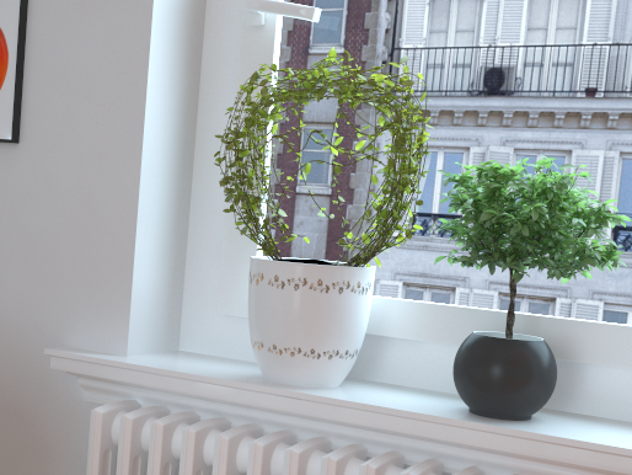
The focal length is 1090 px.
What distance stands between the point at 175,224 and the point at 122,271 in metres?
0.16

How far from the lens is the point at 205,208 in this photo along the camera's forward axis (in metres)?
2.14

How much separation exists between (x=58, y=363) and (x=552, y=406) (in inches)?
34.7

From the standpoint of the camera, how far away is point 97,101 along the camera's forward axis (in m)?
2.04

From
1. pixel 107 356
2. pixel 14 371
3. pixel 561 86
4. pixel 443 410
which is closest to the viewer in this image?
pixel 443 410

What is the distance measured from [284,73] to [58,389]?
0.74m

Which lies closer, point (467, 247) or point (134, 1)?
point (467, 247)

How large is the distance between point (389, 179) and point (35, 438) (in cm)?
85

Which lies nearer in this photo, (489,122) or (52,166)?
(489,122)

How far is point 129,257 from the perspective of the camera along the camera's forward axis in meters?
2.00

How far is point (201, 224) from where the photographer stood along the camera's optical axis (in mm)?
2148

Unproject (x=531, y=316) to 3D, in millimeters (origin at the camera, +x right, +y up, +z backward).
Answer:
(351, -132, -1849)

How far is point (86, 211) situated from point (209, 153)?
27 cm

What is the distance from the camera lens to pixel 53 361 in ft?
6.55

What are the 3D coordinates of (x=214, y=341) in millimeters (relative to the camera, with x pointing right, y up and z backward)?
(-198, -204, -2129)

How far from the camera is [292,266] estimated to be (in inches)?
70.5

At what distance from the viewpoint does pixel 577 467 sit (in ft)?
5.32

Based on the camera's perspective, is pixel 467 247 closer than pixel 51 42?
Yes

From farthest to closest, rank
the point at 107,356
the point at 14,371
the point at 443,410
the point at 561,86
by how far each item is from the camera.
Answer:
1. the point at 14,371
2. the point at 107,356
3. the point at 561,86
4. the point at 443,410

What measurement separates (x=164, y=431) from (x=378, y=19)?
82 centimetres

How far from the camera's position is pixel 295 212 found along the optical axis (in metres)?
2.05

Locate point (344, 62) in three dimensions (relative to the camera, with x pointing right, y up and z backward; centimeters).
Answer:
(5, 31, -201)

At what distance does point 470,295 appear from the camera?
75.0 inches
